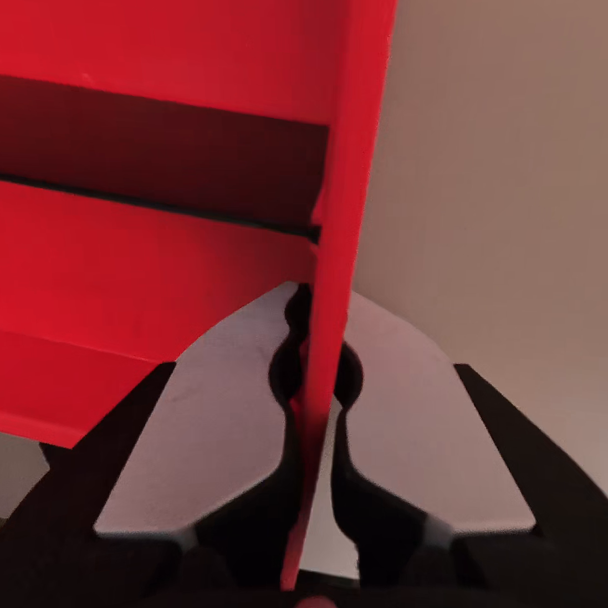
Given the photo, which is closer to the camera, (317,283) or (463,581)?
(463,581)

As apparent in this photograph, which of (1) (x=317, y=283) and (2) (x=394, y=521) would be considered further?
(1) (x=317, y=283)

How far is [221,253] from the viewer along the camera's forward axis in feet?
0.604

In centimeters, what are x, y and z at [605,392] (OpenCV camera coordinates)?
(13.6, 4.0, 19.5)

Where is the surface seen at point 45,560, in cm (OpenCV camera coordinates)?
(-3.5, 3.5, 6.1)

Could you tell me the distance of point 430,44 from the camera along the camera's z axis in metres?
0.136

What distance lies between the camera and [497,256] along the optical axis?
0.556 ft

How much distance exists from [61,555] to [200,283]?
14.1 cm

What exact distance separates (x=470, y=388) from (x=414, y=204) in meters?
0.095

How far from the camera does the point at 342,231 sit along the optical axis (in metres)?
0.078

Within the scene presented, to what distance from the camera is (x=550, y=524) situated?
0.063 meters

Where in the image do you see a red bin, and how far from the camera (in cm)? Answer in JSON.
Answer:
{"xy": [343, 128], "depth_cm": 7.1}

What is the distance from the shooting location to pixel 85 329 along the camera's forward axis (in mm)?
225

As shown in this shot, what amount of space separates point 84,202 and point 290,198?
11.3 centimetres

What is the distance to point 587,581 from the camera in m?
0.056

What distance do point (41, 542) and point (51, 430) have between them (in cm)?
16.3

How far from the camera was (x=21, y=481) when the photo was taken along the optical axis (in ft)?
1.180
